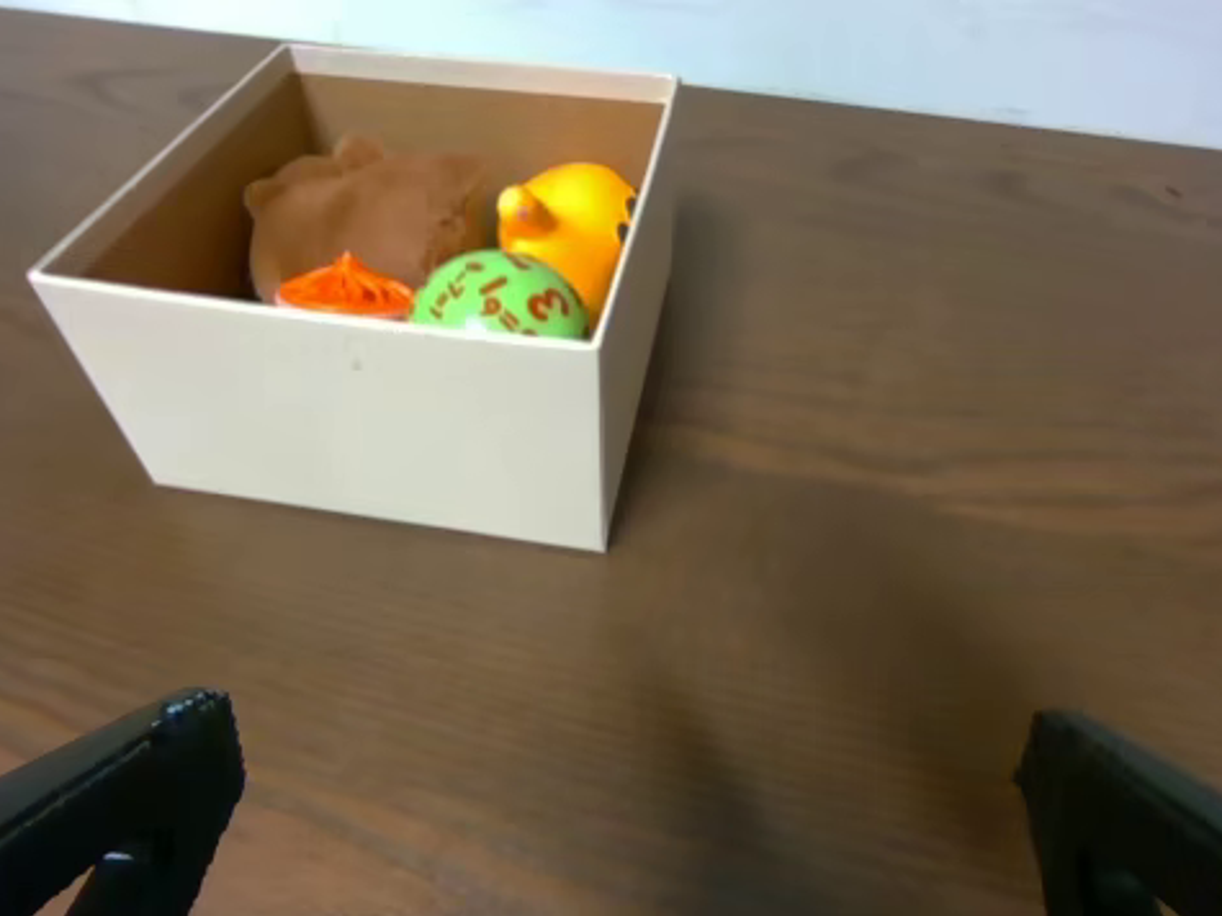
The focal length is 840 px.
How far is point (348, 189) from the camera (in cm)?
33.8
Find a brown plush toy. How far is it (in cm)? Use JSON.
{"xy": [358, 201], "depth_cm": 33.8}
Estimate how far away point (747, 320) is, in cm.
40.9
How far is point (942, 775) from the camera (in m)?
0.258
